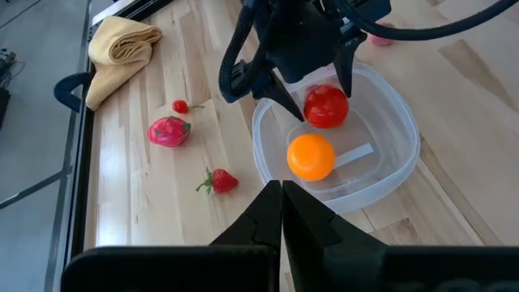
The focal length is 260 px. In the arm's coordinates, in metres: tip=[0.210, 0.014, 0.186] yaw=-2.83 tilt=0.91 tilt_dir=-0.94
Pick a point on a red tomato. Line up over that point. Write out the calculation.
Red tomato: at (326, 105)
Spot straight below the gripper: (345, 250)
Error right in the picture: about 0.006 m, ignoring height (the point only appears left of the landing spot because of the viewpoint)
Error up in the picture: about 0.150 m
Picture right, in the arm's axes = (cos(yaw), sin(yaw)) = (cos(-2.83), sin(-2.83)) = (-0.952, -0.307)
Picture up, in the arm's axes = (-sin(yaw), cos(yaw)) = (0.307, -0.952)
Move = error right * picture right + error up * picture up = 0.006 * (-0.952, -0.307) + 0.150 * (0.307, -0.952) = (0.040, -0.145) m
Goal = tip + move = (0.210, 0.014) + (0.040, -0.145) = (0.250, -0.131) m
Distance to move = sqrt(0.040^2 + (-0.145)^2) = 0.150 m
Already lined up (within 0.02 m)? 0.150 >= 0.02, so no
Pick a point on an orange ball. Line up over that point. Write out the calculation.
Orange ball: at (310, 156)
Spot straight below the gripper: (345, 250)
Error right in the picture: about -0.017 m
Error up in the picture: about 0.091 m
Picture right, in the arm's axes = (cos(yaw), sin(yaw)) = (cos(-2.83), sin(-2.83)) = (-0.952, -0.307)
Picture up, in the arm's axes = (-sin(yaw), cos(yaw)) = (0.307, -0.952)
Move = error right * picture right + error up * picture up = -0.017 * (-0.952, -0.307) + 0.091 * (0.307, -0.952) = (0.044, -0.081) m
Goal = tip + move = (0.210, 0.014) + (0.044, -0.081) = (0.254, -0.067) m
Distance to move = sqrt(0.044^2 + (-0.081)^2) = 0.092 m
Already lined up (within 0.02 m)? 0.092 >= 0.02, so no
